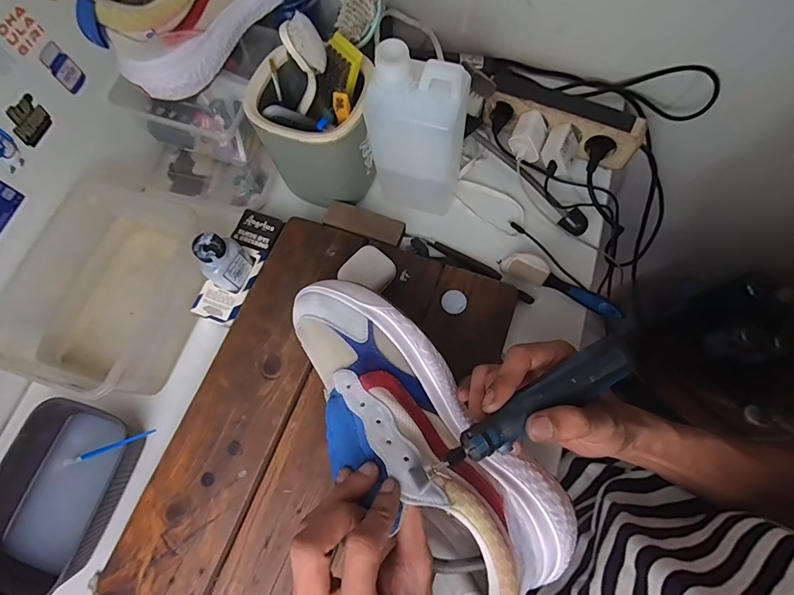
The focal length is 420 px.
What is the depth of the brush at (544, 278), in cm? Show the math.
Opposite edges: (500, 261), (621, 314)
True span across the line of sight ≈ 15.3 cm
Span in pixels = √((621 - 500)² + (314 - 261)²) = 132 px
Distance = focal length · true span / span in pixels = 420 · 15.3 / 132 = 48.7 cm
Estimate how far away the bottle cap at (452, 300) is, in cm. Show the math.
Opposite edges: (440, 302), (467, 302)
True span across the line of sight ≈ 3.0 cm
Span in pixels = 467 - 440 = 27 px
Distance = focal length · true span / span in pixels = 420 · 3.0 / 27 = 46.7 cm
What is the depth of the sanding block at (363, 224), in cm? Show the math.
Opposite edges: (326, 210), (403, 235)
True span across the line of sight ≈ 9.5 cm
Span in pixels = √((403 - 326)² + (235 - 210)²) = 81 px
Distance = focal length · true span / span in pixels = 420 · 9.5 / 81 = 49.3 cm
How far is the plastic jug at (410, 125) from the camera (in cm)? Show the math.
Opposite edges: (405, 42), (386, 196)
True span across the line of sight ≈ 16.5 cm
Span in pixels = √((405 - 386)² + (196 - 42)²) = 155 px
Distance = focal length · true span / span in pixels = 420 · 16.5 / 155 = 44.7 cm
